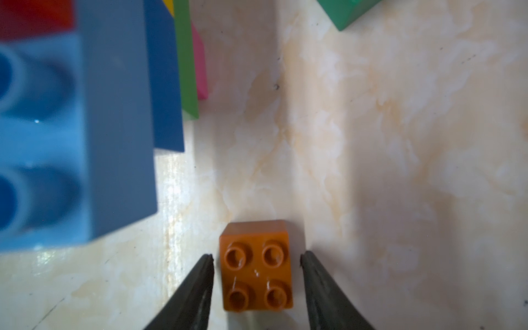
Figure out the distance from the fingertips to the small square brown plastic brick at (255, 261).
approximately 12 millimeters
